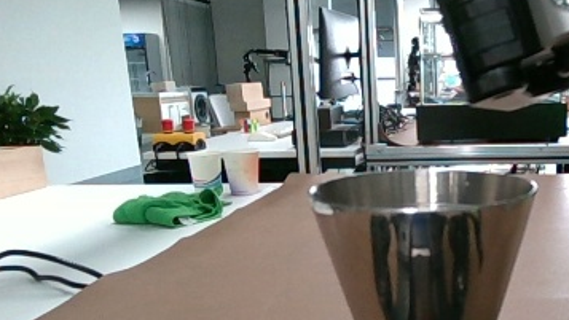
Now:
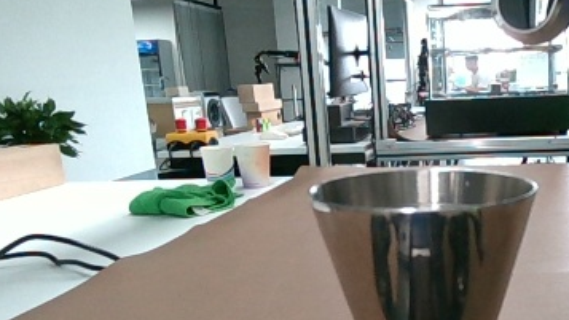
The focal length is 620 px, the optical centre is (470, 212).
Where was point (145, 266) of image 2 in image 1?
[130, 282]
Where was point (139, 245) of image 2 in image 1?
[123, 260]
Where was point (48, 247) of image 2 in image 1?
[28, 262]
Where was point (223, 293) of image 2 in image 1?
[211, 316]
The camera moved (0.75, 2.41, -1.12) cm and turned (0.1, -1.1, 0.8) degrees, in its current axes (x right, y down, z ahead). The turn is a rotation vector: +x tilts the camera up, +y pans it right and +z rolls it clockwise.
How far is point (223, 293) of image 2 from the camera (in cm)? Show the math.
Same point in image 1: (211, 316)
Lens distortion: small
Without the rotation = (211, 316) rotated by (-0.1, 1.1, -0.8) degrees = (226, 320)
Disparity in y = 320 - 293 = 27 px
Pixels from centre = 320 - 212 = 108 px
Depth = (focal length * move down - pixels from centre * move ahead) / disparity = (620 * 2.41 - 108 * (-1.12)) / 27 = (1494.2 - (-120.96)) / 27 = 1615.16 / 27 = 59.8 cm
